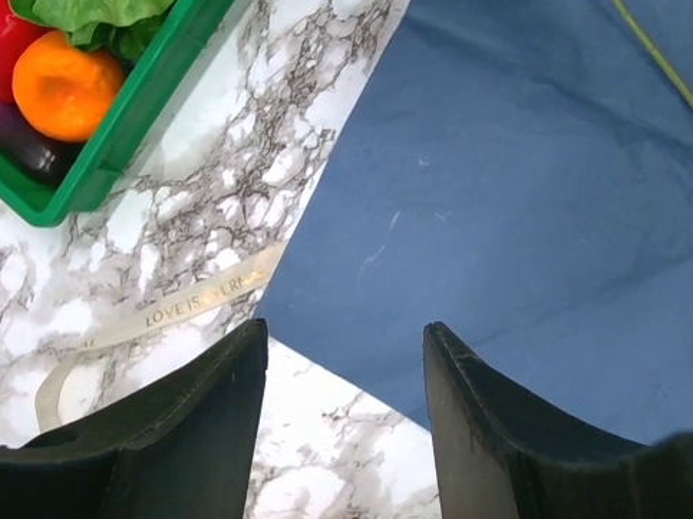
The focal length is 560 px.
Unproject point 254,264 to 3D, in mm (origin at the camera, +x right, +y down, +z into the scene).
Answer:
(-74, 4, 458)

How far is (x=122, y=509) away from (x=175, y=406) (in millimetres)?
27

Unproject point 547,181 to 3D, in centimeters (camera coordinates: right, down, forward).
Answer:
(14.6, -5.7, 40.2)

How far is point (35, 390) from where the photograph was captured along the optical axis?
51.1 cm

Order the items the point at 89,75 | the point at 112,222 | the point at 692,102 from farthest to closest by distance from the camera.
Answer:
the point at 112,222 → the point at 89,75 → the point at 692,102

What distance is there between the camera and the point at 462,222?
1.369 ft

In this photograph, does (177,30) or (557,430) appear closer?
(557,430)

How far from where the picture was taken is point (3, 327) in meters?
0.52

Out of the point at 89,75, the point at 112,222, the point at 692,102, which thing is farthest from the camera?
the point at 112,222

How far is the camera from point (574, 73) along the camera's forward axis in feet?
1.30

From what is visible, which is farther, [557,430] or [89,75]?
[89,75]

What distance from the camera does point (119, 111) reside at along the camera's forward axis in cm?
41.3

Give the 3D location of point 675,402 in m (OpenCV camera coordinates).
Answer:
(0.229, 0.099, 0.379)

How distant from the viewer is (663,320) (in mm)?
383

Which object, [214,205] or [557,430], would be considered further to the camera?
[214,205]

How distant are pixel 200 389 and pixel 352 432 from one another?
1.192ft

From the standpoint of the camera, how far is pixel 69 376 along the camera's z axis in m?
0.50

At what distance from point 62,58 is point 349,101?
8.37 inches

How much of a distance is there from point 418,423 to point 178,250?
0.24 m

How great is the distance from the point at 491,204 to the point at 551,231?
48 millimetres

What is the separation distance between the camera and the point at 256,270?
1.502 ft

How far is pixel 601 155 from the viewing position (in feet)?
1.29

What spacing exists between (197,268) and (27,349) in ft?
0.60
